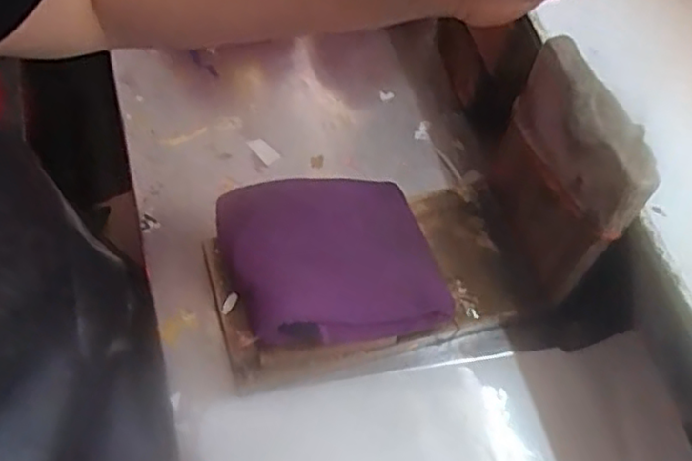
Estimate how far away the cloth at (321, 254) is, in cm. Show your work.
Opposite edges: (222, 266), (439, 267)
True span ≈ 14.5 cm
Span in the image = sqrt((439 - 222)^2 + (267 - 266)^2) = 217 px
Focal length ≈ 650 px
Depth = focal length * true span / span in the image = 650 * 14.5 / 217 = 43.4 cm
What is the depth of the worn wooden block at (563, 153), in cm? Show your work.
Opposite edges: (568, 37), (549, 303)
True span ≈ 18.3 cm
Span in the image = sqrt((568 - 549)^2 + (303 - 37)^2) = 267 px
Depth = focal length * true span / span in the image = 650 * 18.3 / 267 = 44.6 cm
